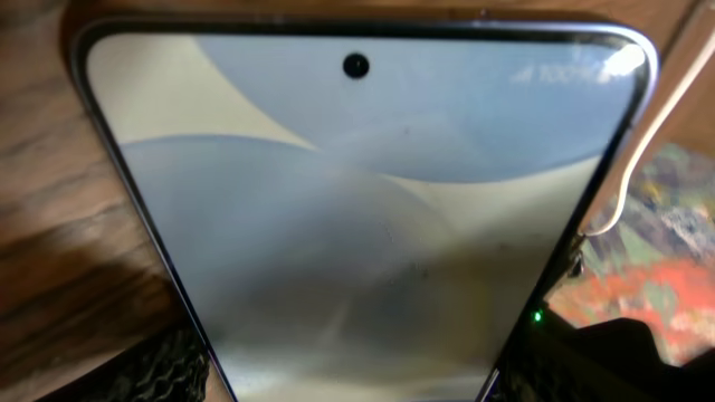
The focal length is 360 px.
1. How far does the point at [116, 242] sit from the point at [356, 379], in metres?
Around 0.069m, point to point.
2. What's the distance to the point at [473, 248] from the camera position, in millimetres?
I'd say 71mm.
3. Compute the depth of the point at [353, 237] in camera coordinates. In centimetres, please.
7.0cm, roughly.
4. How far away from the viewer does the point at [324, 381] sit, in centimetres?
The camera is 10.0cm from the point at [324, 381].
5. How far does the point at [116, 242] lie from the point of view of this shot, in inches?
It's roughly 2.7in from the lens.
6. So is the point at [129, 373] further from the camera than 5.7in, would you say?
No.
